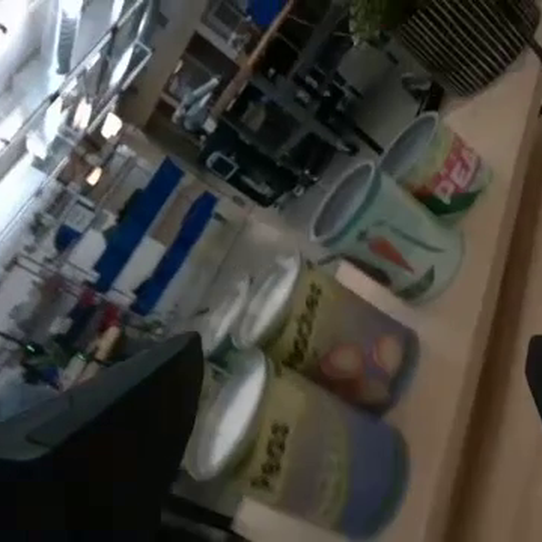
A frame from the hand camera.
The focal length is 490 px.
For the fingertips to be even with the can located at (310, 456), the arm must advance 8.8 cm.
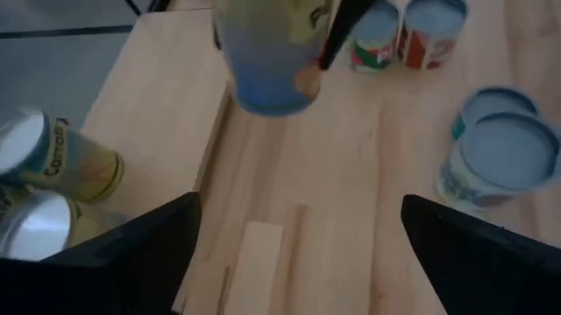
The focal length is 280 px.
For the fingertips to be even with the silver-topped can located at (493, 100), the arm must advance 18.7 cm.
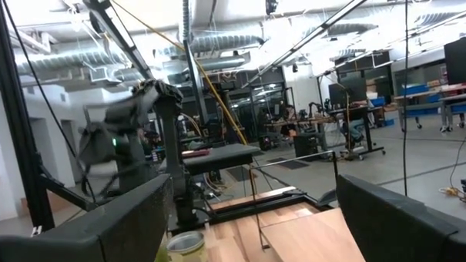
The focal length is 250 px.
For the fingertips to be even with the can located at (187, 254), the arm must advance 21.2 cm.
